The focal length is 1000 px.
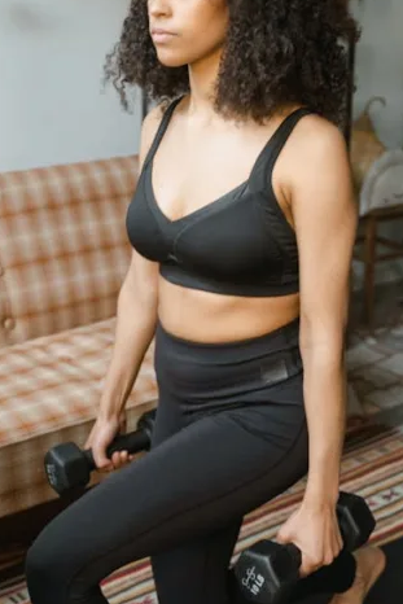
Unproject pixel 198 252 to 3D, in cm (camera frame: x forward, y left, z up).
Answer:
(159, 0, 8)

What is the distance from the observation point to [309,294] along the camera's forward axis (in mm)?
1563

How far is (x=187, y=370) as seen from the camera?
1695 millimetres

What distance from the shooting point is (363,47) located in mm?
4361

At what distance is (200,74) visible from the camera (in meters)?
1.67

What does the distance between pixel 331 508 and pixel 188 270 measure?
1.46 feet

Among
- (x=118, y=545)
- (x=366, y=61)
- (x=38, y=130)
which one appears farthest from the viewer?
(x=366, y=61)

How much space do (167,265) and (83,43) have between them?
6.53 ft

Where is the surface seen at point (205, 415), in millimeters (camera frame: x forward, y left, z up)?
(1700, -6, -191)

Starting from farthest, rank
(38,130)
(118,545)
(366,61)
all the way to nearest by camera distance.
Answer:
(366,61)
(38,130)
(118,545)

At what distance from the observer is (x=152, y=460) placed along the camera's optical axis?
5.29 feet

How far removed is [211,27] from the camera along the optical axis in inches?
63.2

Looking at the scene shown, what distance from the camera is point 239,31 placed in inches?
62.5

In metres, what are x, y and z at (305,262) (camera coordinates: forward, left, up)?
(1.55, -0.16, 0.06)

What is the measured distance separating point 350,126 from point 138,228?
232 cm

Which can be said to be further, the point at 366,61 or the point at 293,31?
the point at 366,61

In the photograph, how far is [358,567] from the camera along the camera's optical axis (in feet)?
6.98

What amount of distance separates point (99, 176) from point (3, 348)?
645 mm

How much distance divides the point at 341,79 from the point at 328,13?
4.4 inches

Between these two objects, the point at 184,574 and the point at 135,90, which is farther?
the point at 135,90

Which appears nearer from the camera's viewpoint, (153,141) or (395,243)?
(153,141)

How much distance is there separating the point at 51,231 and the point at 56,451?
1371 mm

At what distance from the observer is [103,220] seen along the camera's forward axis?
10.3 feet
